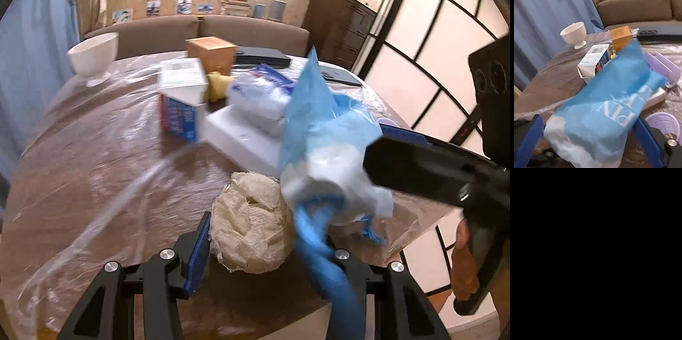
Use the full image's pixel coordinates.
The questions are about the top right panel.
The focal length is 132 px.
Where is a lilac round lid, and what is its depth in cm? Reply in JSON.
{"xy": [667, 127], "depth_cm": 14.4}
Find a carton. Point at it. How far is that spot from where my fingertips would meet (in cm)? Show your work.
Where the fingertips would meet: pixel (590, 120), depth ≈ 12.9 cm
Carton: pixel (593, 63), depth ≈ 25.2 cm
Ahead = object depth - fingertip depth = 25.2 - 12.9 = 12.3 cm
Right of the fingertips ≈ 0.6 cm
Down from the fingertips ≈ -7.6 cm
Total distance = sqrt(ahead^2 + right^2 + down^2) = sqrt(12.3^2 + 0.6^2 + (-7.6)^2) = 14.5 cm
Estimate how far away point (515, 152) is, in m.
0.065
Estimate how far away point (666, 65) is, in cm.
18.5
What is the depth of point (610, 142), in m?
0.103
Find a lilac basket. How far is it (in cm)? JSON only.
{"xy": [665, 70], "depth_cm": 18.5}
